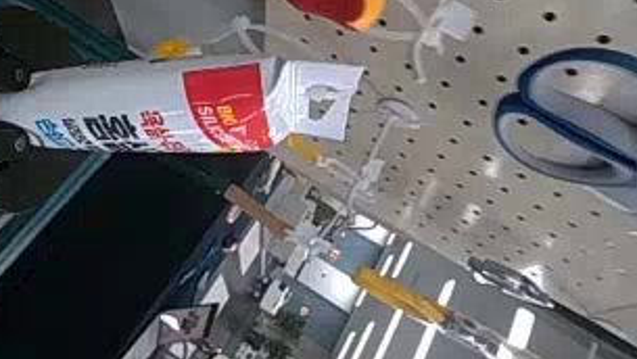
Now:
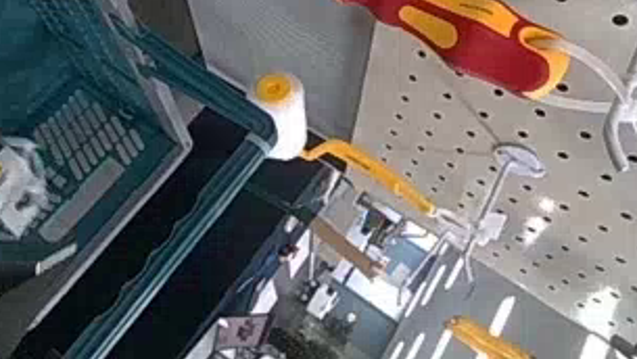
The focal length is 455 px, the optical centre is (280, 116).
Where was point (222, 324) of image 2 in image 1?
[166, 319]
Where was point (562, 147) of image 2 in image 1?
[430, 97]
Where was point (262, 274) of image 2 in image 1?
[205, 265]
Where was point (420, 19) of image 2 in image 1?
out of view
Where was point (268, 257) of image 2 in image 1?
[211, 248]
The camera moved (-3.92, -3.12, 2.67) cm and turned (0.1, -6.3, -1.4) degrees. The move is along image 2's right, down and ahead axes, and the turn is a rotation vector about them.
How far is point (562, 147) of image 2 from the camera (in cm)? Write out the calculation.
Match in image 1: (430, 97)
Lens distortion: small
With the camera's turn undone = (430, 97) rotated by (-0.1, 6.3, 1.4) degrees = (488, 101)
Shift in x = 488 − 562 = -74 px
Pixels from centre = 488 − 280 = 208 px
Depth = (focal length × move right − pixels from centre × move ahead) / shift = (455 × (-3.92) − 208 × 2.67) / (-74) = (-1783.6 − 555.36) / (-74) = -2338.96 / (-74) = 31.6 cm
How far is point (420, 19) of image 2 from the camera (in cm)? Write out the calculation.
Match in image 1: out of view, so can't triangulate
Estimated depth ≈ 18.3 cm
